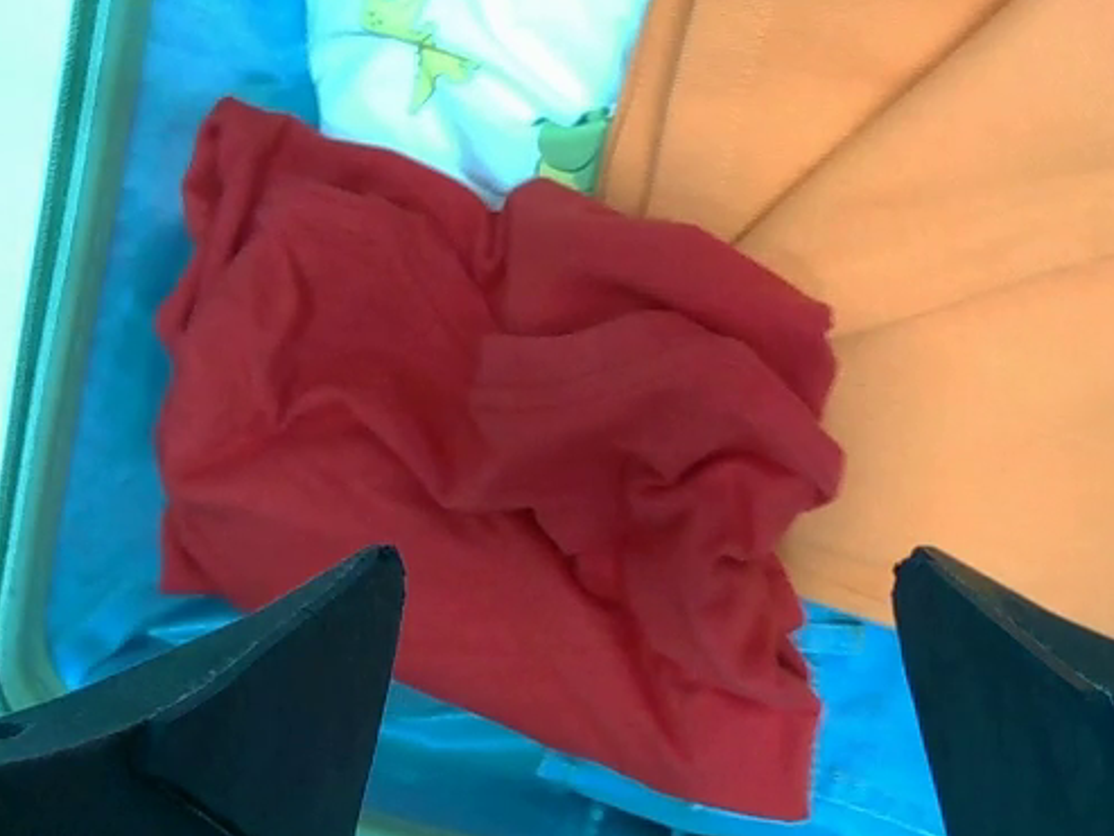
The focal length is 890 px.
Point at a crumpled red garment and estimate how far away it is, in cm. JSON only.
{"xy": [491, 491], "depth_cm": 27.0}
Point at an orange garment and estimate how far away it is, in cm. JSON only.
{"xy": [1011, 265], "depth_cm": 27.0}
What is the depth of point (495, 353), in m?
0.26
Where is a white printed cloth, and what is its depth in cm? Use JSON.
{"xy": [491, 16], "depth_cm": 28.6}
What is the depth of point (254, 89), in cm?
30.4
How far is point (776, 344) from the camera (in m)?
0.25
